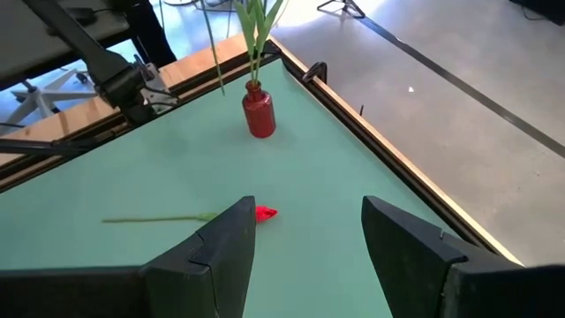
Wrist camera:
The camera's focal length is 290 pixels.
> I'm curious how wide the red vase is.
Roughly 5.6 centimetres.
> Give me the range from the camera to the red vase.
Roughly 55.5 centimetres.
